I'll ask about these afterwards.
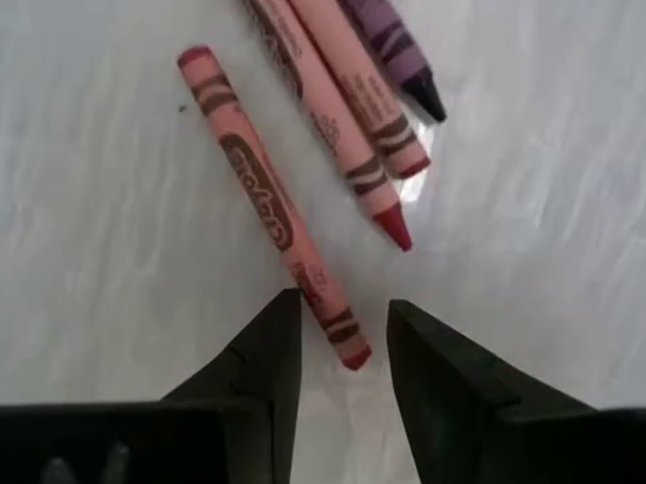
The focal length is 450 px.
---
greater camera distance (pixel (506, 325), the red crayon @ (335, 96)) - pixel (506, 325)
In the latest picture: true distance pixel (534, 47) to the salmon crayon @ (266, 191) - 0.074 m
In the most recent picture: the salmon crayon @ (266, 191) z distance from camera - 0.103 m
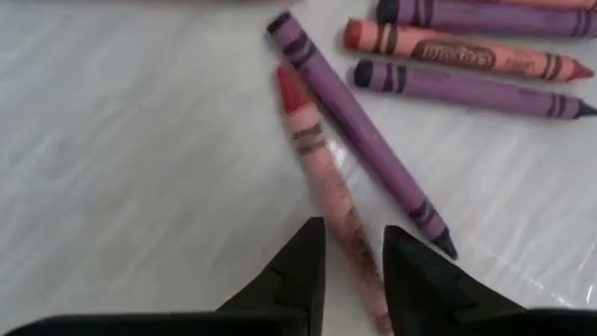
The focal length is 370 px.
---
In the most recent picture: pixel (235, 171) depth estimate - 0.103 m
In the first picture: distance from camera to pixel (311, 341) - 0.117 m
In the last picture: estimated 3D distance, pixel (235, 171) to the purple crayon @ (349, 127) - 0.035 m
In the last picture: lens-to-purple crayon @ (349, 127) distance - 0.106 m
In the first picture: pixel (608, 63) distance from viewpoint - 0.112 m
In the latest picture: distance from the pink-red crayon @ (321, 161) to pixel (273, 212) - 0.020 m
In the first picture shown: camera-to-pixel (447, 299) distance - 0.118 m
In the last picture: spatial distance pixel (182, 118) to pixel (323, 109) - 0.039 m
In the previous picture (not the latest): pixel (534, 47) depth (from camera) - 0.110 m
